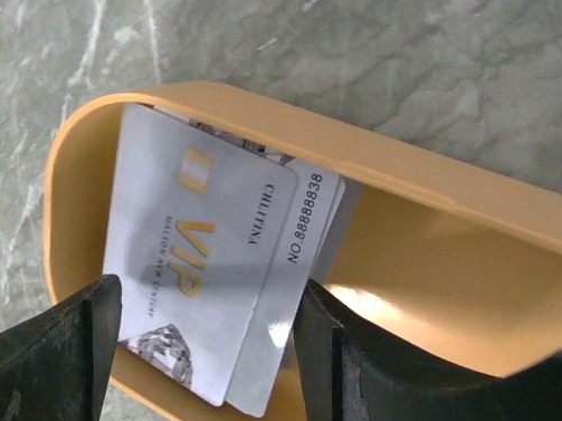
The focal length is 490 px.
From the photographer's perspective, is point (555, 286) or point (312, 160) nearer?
point (312, 160)

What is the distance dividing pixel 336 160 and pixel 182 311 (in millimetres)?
73

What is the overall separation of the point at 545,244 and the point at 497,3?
6.2cm

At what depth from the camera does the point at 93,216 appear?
158 millimetres

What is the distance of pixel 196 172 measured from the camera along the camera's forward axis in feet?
0.425

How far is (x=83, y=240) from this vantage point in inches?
6.22

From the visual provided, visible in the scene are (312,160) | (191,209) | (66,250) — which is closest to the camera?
(312,160)

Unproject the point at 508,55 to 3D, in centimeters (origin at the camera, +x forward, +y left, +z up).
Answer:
(12.6, -5.5, 3.8)

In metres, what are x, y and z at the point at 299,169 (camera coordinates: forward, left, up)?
(0.119, -0.004, 0.010)

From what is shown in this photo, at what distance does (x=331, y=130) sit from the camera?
0.429 ft

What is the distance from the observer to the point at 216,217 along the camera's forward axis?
131 millimetres

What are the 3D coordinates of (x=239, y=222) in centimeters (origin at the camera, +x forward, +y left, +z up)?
(13.0, 1.1, -0.3)

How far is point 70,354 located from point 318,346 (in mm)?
54

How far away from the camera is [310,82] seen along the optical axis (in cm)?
14.5

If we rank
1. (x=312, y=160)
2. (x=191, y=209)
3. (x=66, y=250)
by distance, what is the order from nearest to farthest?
(x=312, y=160), (x=191, y=209), (x=66, y=250)

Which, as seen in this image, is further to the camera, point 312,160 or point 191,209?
point 191,209

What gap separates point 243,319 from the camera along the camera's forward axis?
5.50 inches

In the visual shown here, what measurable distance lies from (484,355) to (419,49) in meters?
0.089

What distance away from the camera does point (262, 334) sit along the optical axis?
13.9cm

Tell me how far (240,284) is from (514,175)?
78 millimetres

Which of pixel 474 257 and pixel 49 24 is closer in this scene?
pixel 474 257

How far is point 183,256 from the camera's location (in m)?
0.140

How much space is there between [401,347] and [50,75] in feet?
0.535
